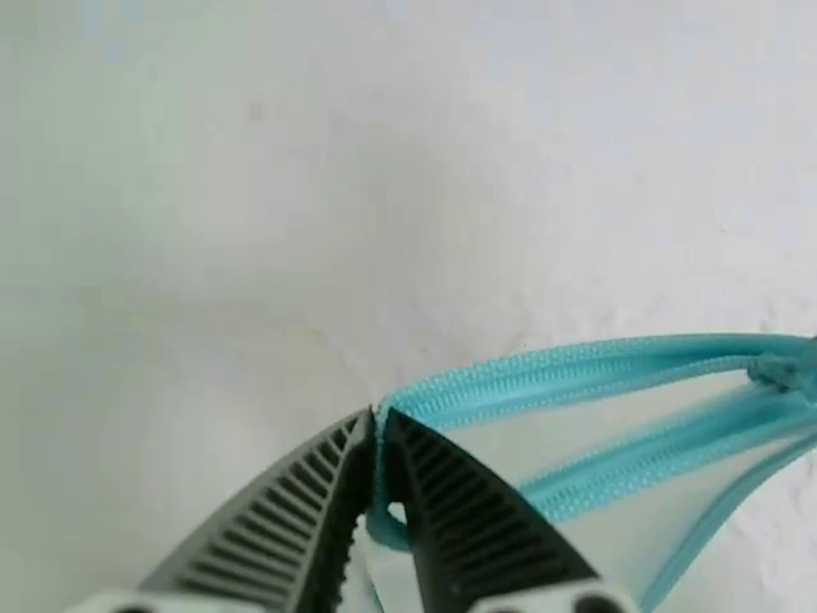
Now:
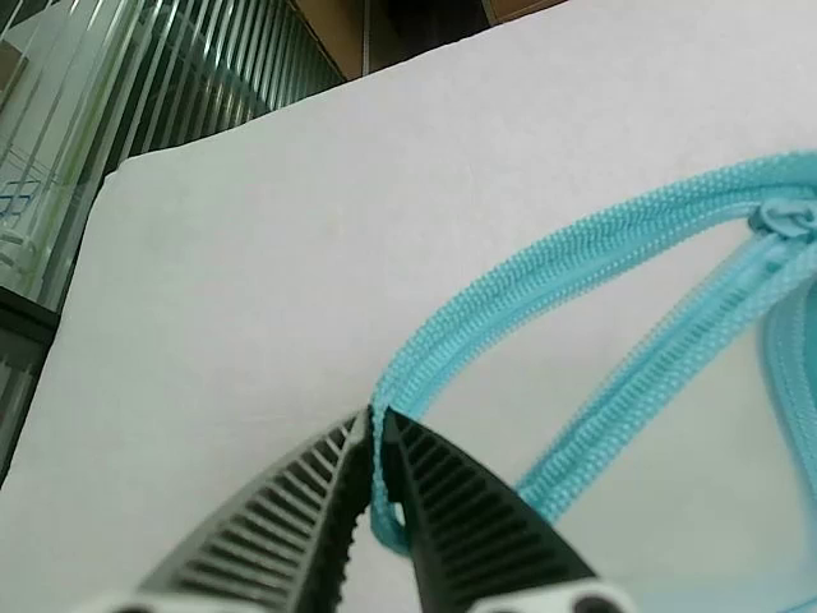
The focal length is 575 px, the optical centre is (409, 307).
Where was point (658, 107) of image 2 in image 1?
[577, 142]
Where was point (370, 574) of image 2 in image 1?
[195, 508]
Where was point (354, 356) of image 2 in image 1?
[225, 294]
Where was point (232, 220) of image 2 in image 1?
[116, 96]
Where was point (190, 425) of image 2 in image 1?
[23, 316]
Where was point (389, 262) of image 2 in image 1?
[286, 206]
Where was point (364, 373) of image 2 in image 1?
[232, 314]
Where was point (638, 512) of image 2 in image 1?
hidden
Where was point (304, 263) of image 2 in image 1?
[191, 176]
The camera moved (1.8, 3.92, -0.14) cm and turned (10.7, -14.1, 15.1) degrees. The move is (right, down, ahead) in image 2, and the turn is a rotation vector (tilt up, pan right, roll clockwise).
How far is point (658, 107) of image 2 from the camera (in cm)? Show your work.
Match in image 1: (577, 142)
Lens distortion: small
Corrected for the turn = (577, 142) rotated by (-10.7, 14.1, -15.1) degrees = (693, 184)
Disparity in y = 184 - 107 = 77 px
Pixels from centre = 184 - 307 = -123 px
Depth = (focal length * move down - pixels from centre * move ahead) / disparity = (575 * 3.92 - (-123) * (-0.14)) / 77 = (2254 - 17.22) / 77 = 2236.78 / 77 = 29.0 cm
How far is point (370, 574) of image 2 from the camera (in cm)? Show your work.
Match in image 1: (195, 508)
Lens distortion: small
Corrected for the turn = (195, 508) rotated by (-10.7, 14.1, -15.1) degrees = (407, 658)
Disparity in y = 658 - 574 = 84 px
Pixels from centre = 658 - 307 = 351 px
Depth = (focal length * move down - pixels from centre * move ahead) / disparity = (575 * 3.92 - 351 * (-0.14)) / 84 = (2254 - (-49.14)) / 84 = 2303.14 / 84 = 27.4 cm
